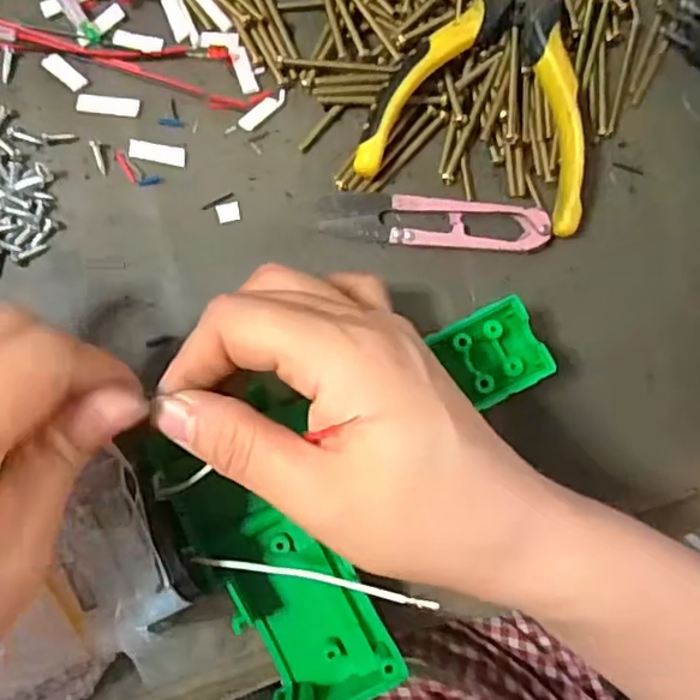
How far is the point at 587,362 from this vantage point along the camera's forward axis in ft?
0.99

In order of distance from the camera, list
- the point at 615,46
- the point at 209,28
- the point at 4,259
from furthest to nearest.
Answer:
the point at 615,46
the point at 209,28
the point at 4,259

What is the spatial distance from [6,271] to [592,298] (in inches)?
9.72

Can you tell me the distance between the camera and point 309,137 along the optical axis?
29.1 centimetres

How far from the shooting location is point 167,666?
253mm

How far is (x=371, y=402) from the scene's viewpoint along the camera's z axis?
173 millimetres

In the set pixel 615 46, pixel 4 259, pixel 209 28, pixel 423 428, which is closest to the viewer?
pixel 423 428

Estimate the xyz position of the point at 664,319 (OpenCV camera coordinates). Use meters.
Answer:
(0.140, -0.013, 0.312)

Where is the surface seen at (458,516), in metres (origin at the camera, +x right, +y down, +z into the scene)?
(0.027, 0.042, 0.174)

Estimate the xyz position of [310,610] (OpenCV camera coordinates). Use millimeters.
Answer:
(-16, 101, 261)

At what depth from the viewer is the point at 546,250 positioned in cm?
30.2

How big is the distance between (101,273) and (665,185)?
25.3 centimetres

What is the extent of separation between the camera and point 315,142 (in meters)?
0.29

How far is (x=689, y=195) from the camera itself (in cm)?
32.0

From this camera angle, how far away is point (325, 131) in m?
0.29

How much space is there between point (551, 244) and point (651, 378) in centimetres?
7.4

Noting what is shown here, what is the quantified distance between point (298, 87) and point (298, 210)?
0.06 m

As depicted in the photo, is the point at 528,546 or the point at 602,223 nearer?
the point at 528,546

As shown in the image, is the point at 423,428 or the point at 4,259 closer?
the point at 423,428

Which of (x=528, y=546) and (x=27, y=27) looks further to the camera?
(x=27, y=27)

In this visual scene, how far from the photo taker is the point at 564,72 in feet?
0.94

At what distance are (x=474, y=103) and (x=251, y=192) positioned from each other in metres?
0.10

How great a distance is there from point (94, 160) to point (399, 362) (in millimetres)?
174
